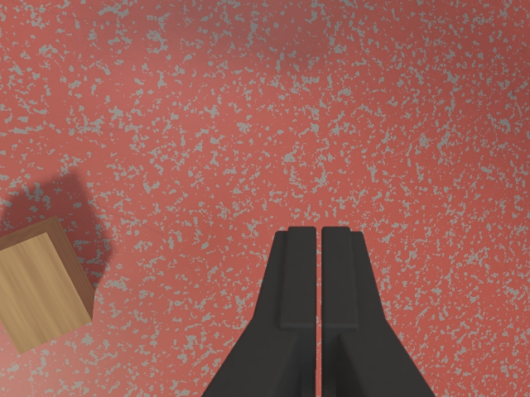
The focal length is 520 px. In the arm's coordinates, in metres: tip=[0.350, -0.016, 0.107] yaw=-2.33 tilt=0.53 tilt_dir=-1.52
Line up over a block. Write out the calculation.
Block: pixel (35, 284)
Spot straight below the gripper: (220, 198)
Offset right in the image ≈ -0.067 m
Offset up in the image ≈ -0.019 m
Image right, in the arm's axes = (cos(yaw), sin(yaw)) = (cos(-2.33), sin(-2.33)) = (-0.688, -0.725)
Image up, in the arm's axes = (-sin(yaw), cos(yaw)) = (0.725, -0.688)
Move = offset right · image right + offset up · image up = -0.067 · (-0.688, -0.725) + (-0.019) · (0.725, -0.688) = (0.032, 0.062) m
Goal = tip + move = (0.350, -0.016) + (0.032, 0.062) = (0.382, 0.046) m
Length of the move = √(0.032² + 0.062²) = 0.070 m
Lined up already (within 0.02 m)? 0.070 ≥ 0.02, so no
